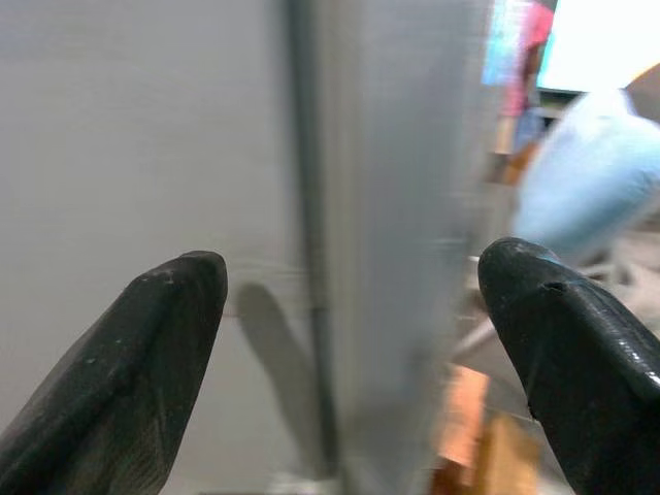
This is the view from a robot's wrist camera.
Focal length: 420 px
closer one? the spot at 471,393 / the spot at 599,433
The spot at 599,433.
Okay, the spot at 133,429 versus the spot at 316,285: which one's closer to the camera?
The spot at 133,429.
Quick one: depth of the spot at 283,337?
13.5 centimeters.
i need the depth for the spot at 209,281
9.0 centimeters.
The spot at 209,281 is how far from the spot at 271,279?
3.7 centimeters.
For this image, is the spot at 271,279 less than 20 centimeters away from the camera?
Yes.
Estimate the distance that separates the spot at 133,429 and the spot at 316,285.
6.8 centimeters.
